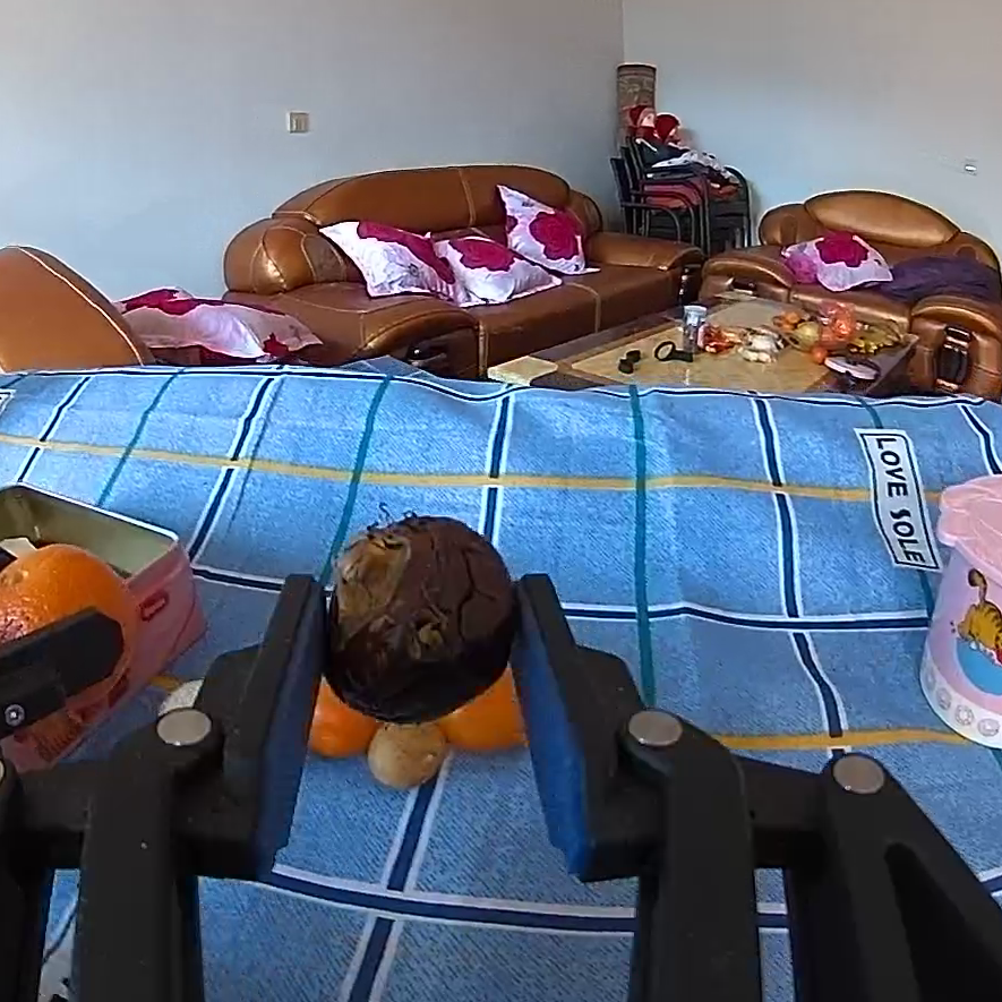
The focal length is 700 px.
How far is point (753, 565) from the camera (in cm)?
31.0
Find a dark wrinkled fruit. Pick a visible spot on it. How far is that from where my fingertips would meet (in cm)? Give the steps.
Where the fingertips would meet: pixel (416, 607), depth: about 12.9 cm
Dark wrinkled fruit: pixel (425, 604), depth: about 10.5 cm
Ahead = object depth - fingertip depth = 10.5 - 12.9 = -2.4 cm
Right of the fingertips: about 0.1 cm
Down from the fingertips: about -0.7 cm
Straight-line distance = sqrt(ahead^2 + right^2 + down^2) = sqrt((-2.4)^2 + 0.1^2 + (-0.7)^2) = 2.5 cm
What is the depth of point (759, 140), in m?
3.514
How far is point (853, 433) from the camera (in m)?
0.346
